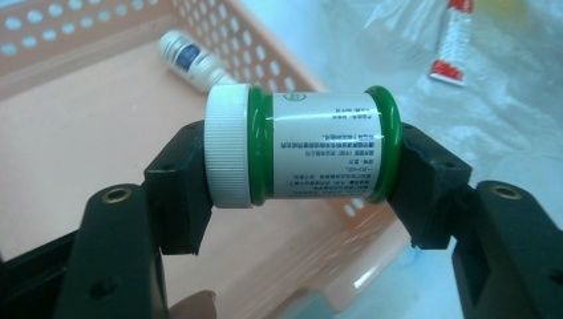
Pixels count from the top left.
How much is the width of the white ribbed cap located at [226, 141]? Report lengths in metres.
about 0.013 metres
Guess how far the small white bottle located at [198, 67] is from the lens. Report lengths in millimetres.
about 221 millimetres
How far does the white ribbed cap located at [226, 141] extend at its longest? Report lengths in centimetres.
about 4.0 centimetres
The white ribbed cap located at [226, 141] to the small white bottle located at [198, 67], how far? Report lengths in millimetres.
about 157 millimetres
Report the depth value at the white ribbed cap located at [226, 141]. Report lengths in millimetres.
about 86 millimetres
